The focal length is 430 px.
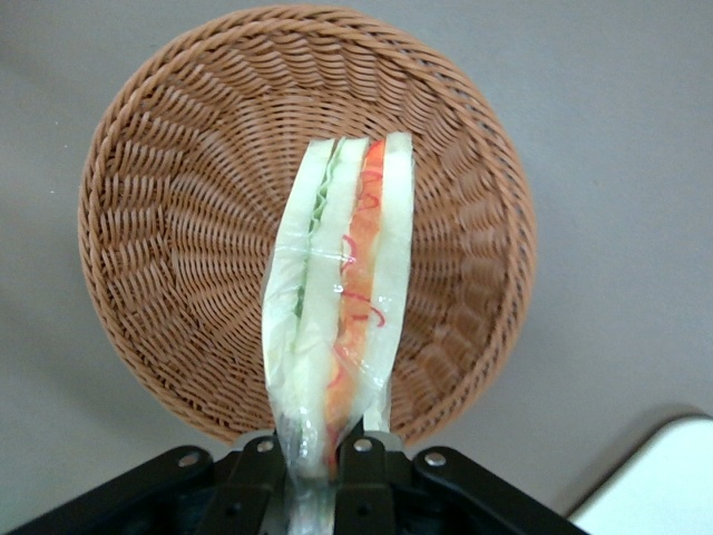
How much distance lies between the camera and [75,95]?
1.040ft

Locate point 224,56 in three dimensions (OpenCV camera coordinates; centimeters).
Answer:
(-8.0, -12.9, 25.5)

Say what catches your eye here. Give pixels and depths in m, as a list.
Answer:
- sandwich [341,300]: 0.147 m
- tray [656,486]: 0.341 m
- round reddish-brown wicker basket [167,188]: 0.312 m

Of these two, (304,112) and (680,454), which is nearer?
(304,112)

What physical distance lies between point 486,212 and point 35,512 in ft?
1.644

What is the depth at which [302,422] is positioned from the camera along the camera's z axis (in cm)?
12.8

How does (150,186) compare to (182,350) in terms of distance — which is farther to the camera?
(182,350)

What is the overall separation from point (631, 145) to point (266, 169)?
0.245 metres

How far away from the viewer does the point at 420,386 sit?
11.93 inches

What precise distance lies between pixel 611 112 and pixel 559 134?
34mm

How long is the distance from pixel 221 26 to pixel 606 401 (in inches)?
14.52

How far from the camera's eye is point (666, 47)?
10.59 inches

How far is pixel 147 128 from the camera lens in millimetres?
277

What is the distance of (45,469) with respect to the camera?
40.6 cm

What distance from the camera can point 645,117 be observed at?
28.0 centimetres

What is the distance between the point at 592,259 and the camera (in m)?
0.305

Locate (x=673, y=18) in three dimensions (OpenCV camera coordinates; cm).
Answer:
(19.3, -15.6, 26.5)

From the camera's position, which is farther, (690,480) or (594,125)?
(690,480)
